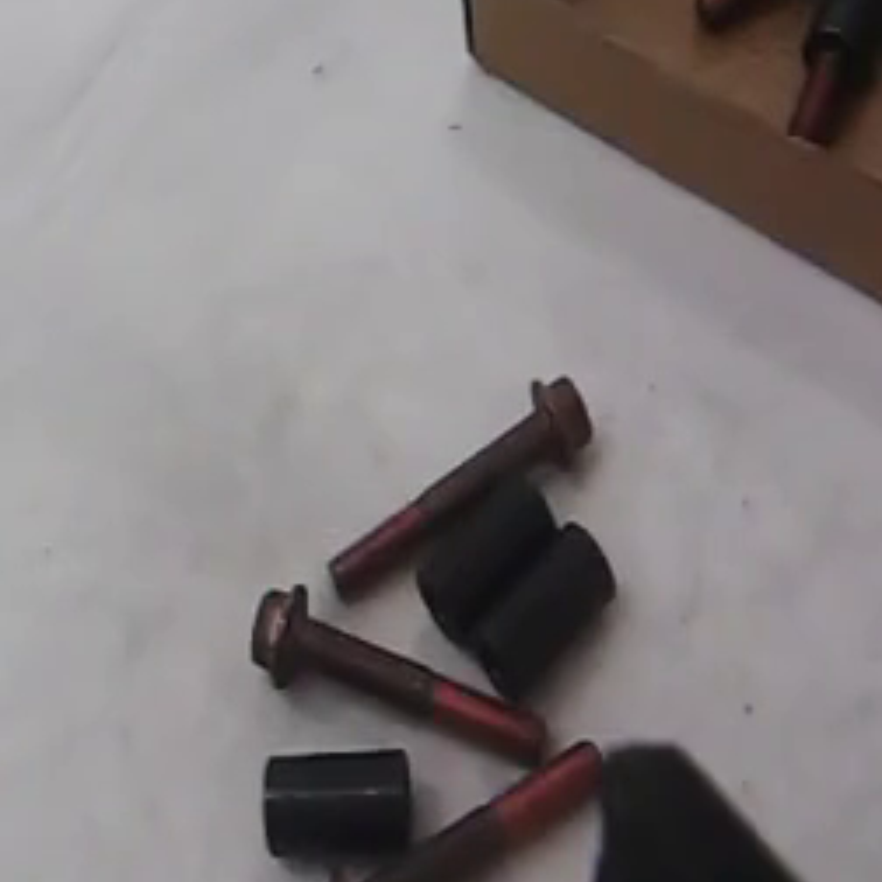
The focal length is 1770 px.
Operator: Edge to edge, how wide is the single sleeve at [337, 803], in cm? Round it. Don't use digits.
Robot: Two centimetres
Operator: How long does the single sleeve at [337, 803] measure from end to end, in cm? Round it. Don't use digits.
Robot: Three centimetres
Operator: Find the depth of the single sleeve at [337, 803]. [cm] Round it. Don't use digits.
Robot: Thirty-seven centimetres
